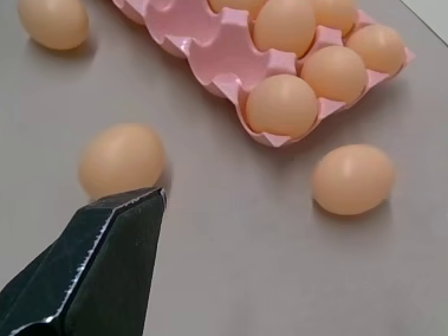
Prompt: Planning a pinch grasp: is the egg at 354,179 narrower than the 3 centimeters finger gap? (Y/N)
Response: N

